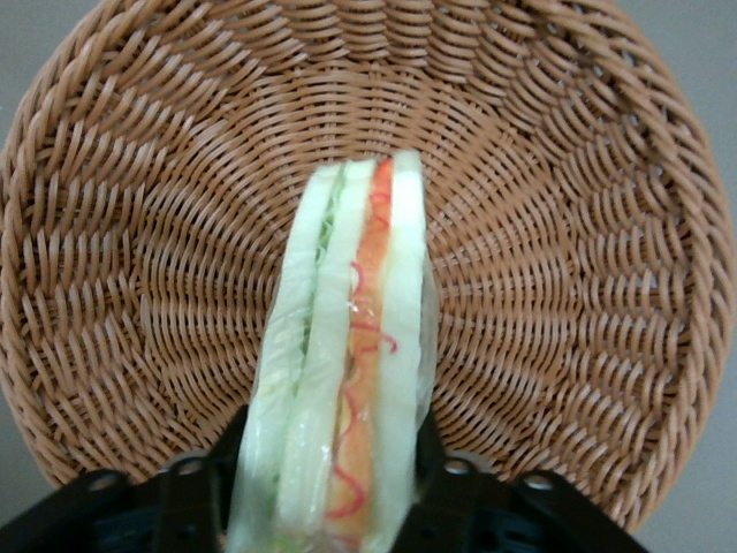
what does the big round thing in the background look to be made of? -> It looks like woven wicker or rattan.
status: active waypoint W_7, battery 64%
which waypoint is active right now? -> W_7
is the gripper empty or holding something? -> holding something
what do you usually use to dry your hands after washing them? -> a towel
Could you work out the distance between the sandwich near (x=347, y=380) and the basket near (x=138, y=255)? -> I'd say 144 mm.
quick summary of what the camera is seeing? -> A black gripper is holding a wrapped sandwich over a round wicker basket on a grey surface.
